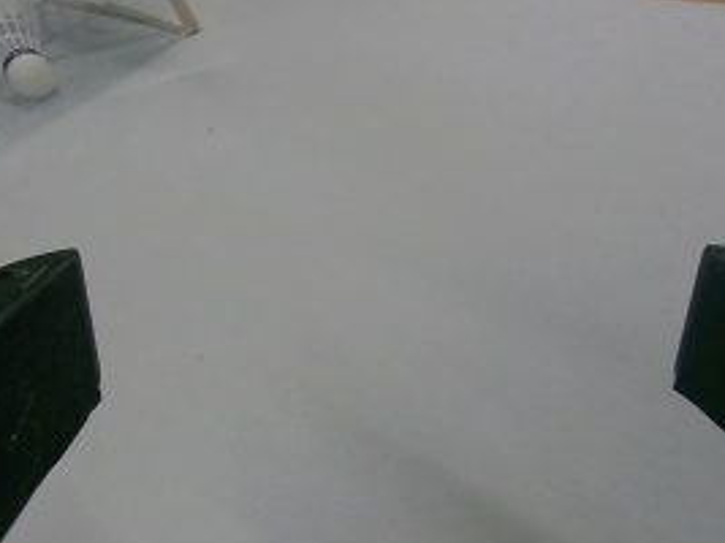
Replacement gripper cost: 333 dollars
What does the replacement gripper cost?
333 dollars
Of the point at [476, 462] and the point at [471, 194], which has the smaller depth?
The point at [476, 462] is nearer.
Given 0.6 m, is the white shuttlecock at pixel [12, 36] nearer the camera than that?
yep
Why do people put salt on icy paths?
Salt lowers the freezing point of water, which helps the ice melt.
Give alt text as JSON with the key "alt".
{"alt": "A white shuttlecock at the corner of a pale surface, seen between two dark gripper fingers"}
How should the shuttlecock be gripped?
Gently, by its rounded base
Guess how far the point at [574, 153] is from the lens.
0.242 m or so.
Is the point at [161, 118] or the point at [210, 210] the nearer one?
The point at [210, 210] is closer to the camera.
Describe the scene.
A mostly bare, pale surface fills the view, with two dark gripper fingers at the left and right edges. In the top left corner, a white shuttlecock is partly in view beside a container or frame with a light-coloured edge.
